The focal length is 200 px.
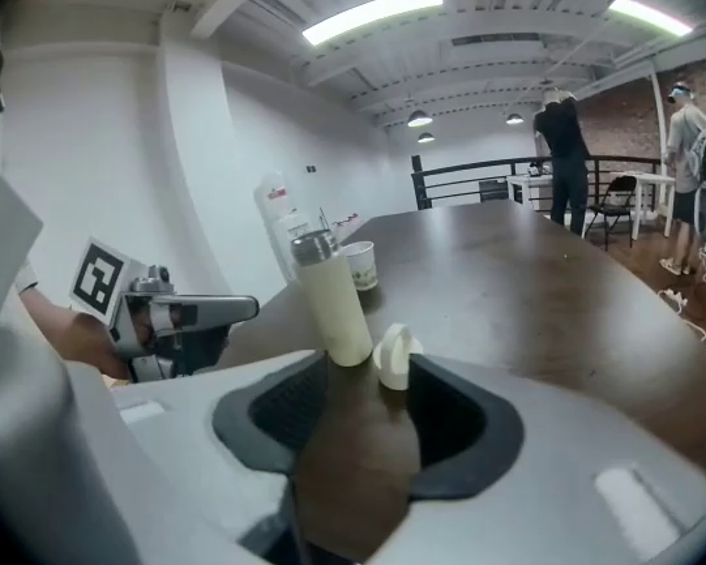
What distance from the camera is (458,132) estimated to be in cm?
392.4

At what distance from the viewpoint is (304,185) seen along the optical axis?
2.216 m

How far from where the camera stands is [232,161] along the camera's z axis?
1183 millimetres

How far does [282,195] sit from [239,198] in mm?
468

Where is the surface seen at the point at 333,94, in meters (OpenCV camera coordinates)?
(-0.397, -3.159, 2.459)

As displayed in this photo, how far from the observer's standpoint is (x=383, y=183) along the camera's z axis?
173.11 inches

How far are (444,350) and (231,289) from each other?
143.4 cm

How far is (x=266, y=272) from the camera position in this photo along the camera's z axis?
1564 millimetres

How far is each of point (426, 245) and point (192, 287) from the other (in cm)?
155.5

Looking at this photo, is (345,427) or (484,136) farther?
(484,136)

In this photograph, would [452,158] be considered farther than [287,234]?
Yes

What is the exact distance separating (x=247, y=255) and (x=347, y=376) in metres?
1.434

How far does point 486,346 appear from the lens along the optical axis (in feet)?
0.704

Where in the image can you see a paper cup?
[360,262]

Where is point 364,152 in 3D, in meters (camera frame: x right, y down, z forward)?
(0.214, -2.688, 3.521)

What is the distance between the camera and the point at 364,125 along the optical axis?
3491mm

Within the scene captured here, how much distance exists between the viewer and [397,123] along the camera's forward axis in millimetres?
4314

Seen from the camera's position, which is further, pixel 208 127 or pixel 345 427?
pixel 208 127
